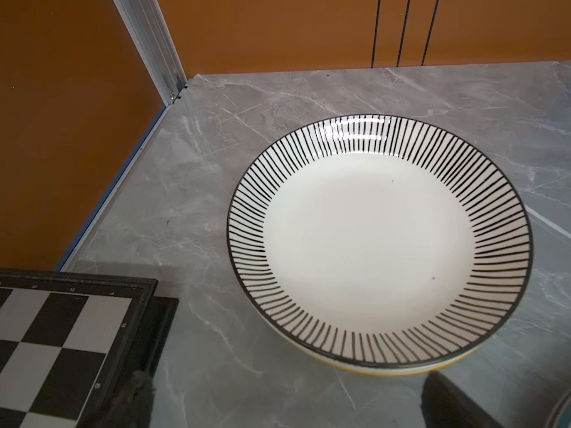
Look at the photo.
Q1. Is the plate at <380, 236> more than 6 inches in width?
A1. yes

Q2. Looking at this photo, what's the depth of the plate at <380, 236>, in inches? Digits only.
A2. 8.7

